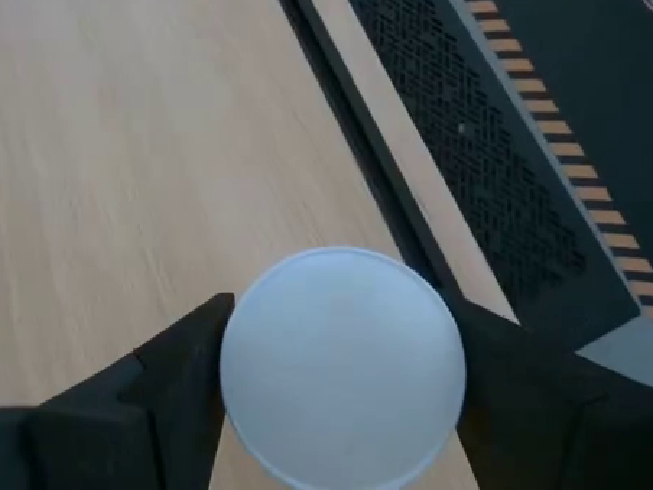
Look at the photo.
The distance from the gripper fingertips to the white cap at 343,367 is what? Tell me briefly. The white cap at 343,367 is located 1.3 inches from the end effector's fingertips.
